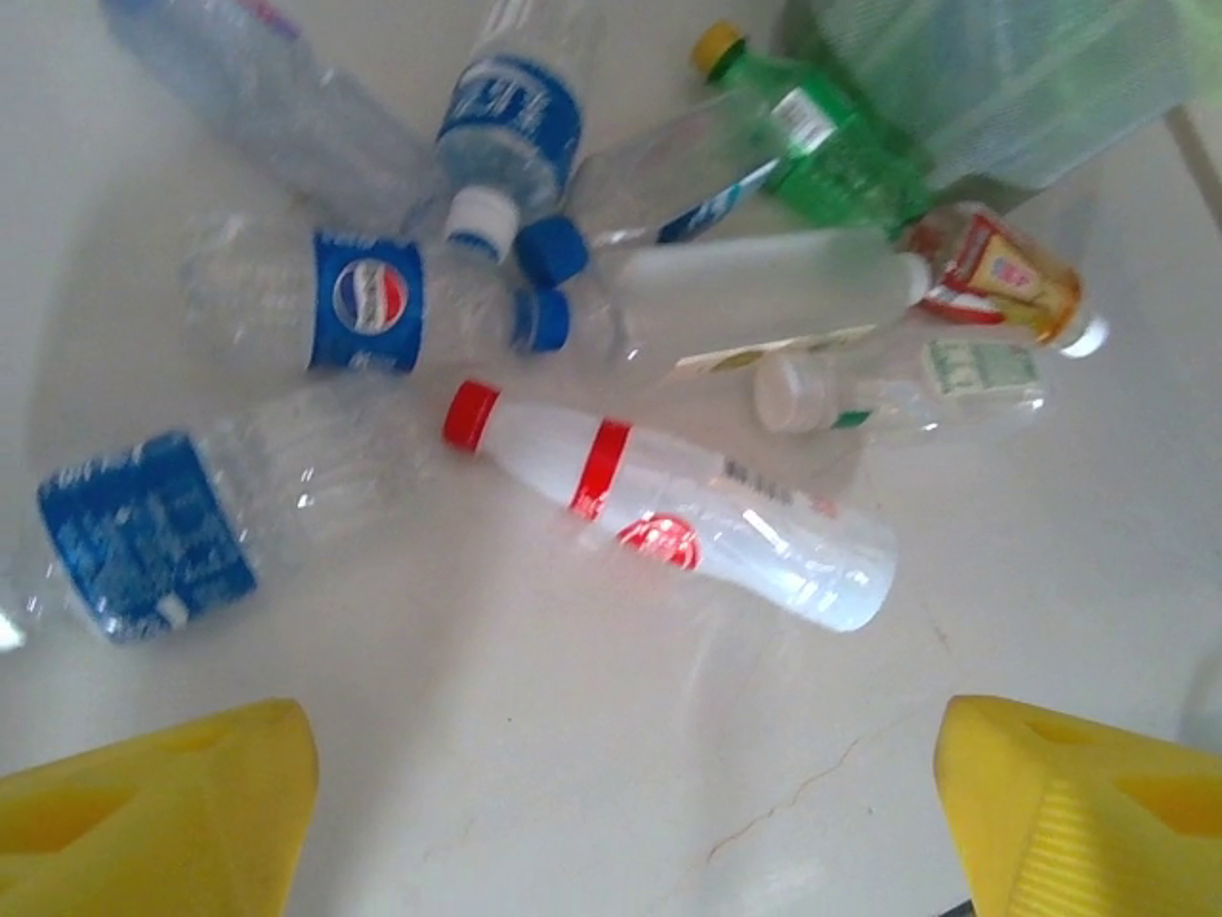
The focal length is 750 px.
- Using the camera axes x forward, y right, z down, what are the x, y, z coordinates of the Pocari bottle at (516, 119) in metres?
= (0.327, -0.042, -0.148)
- where is the blue label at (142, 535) relative to the camera? answer as x, y, z in metres, using x forward, y right, z down.
= (0.231, -0.146, 0.024)
